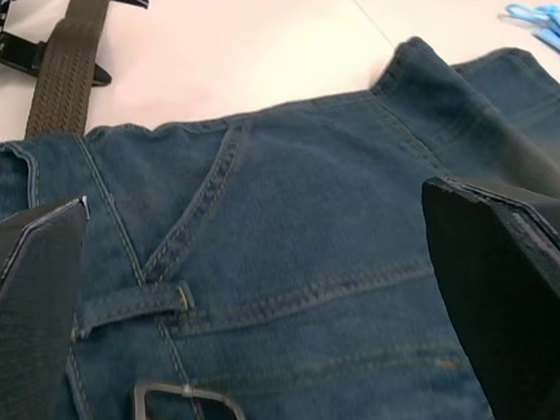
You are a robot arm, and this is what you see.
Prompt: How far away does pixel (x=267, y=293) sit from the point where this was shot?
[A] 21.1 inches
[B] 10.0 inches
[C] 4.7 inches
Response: B

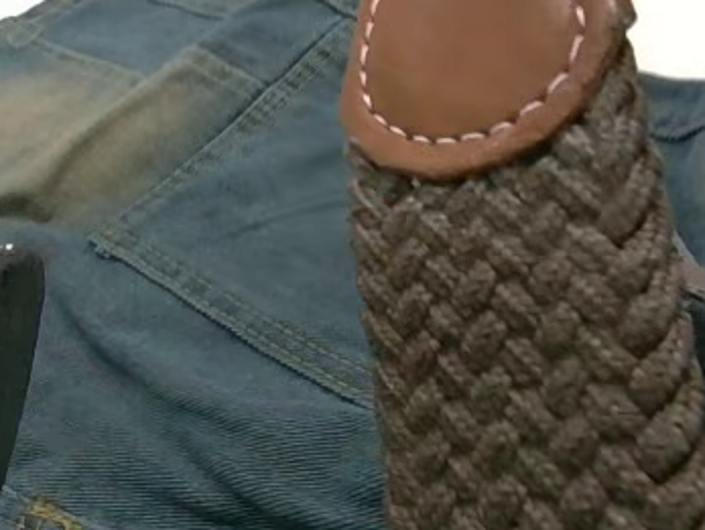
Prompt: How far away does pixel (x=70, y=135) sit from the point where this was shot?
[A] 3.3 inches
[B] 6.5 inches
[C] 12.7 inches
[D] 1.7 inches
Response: C

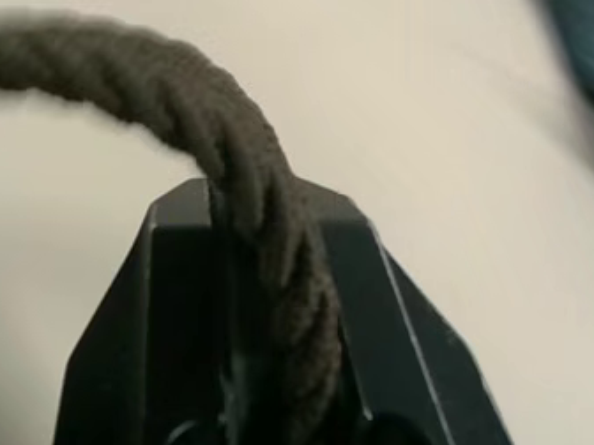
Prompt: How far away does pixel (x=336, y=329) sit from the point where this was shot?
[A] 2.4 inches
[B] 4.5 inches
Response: A

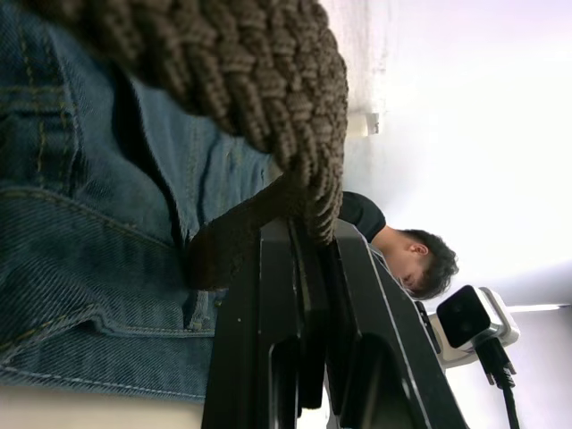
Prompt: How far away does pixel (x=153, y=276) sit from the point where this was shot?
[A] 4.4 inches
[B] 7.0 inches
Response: B

